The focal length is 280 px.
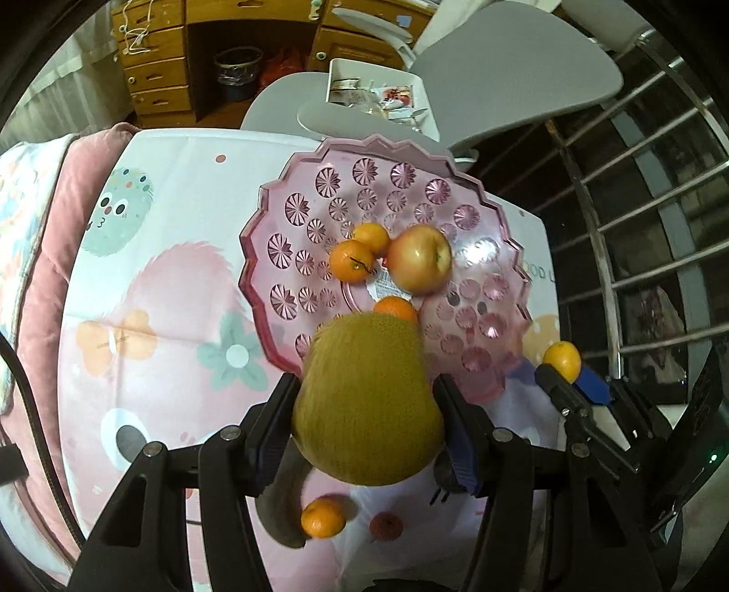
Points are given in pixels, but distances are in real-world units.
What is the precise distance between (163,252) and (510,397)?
42.6cm

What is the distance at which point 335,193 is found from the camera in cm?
25.3

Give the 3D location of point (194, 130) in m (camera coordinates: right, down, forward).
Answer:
(-0.214, -0.227, 0.255)

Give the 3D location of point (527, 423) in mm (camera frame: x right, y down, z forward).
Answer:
(222, 154, 309)

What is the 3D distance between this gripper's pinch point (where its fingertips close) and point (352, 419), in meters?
0.053

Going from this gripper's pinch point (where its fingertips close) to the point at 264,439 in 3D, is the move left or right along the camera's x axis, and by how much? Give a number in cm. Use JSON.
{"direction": "left", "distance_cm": 2.8}

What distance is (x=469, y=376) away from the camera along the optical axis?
23.6cm

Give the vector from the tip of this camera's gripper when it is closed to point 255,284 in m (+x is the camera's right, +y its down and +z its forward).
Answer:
(-0.074, -0.052, 0.053)

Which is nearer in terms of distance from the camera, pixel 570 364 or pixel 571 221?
pixel 570 364

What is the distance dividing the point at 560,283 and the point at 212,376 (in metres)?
0.618

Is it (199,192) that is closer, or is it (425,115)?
(199,192)

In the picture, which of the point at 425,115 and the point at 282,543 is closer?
the point at 282,543

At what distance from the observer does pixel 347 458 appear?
7.7 centimetres

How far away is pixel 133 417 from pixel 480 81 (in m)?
0.719

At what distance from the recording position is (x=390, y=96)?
0.567 m

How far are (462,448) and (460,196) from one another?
0.274 m

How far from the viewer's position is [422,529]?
24.0cm

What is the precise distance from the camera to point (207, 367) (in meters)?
0.219

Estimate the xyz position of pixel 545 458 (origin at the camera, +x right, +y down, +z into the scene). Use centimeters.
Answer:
(5.6, 4.6, 6.4)

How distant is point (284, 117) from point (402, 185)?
0.461m

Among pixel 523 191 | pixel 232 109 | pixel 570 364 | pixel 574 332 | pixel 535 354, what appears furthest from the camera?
pixel 232 109

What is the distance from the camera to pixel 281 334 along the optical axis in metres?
0.189

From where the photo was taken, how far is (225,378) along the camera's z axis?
0.728 feet

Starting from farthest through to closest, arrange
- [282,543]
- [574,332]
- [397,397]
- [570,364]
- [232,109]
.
[232,109] > [574,332] > [282,543] > [570,364] > [397,397]

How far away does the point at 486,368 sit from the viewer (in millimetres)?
238

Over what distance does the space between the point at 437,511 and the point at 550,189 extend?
0.662 metres

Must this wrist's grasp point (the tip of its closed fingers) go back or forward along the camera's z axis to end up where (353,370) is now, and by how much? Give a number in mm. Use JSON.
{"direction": "back", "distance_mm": 46}
